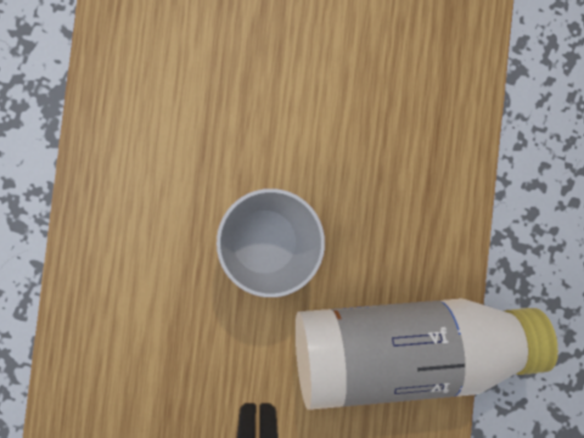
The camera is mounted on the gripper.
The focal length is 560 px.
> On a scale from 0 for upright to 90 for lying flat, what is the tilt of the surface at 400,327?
around 50 deg
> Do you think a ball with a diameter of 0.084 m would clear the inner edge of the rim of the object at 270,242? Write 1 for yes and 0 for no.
0
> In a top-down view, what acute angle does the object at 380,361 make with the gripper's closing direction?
around 5 deg
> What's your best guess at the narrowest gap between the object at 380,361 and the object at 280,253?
around 0.013 m
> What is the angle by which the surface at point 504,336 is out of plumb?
around 60 deg
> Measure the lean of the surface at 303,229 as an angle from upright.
around 16 deg
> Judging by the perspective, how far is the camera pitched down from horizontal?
around 82 deg
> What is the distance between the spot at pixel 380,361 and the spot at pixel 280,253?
around 0.071 m
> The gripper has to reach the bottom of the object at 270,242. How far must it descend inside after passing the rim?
around 0.034 m
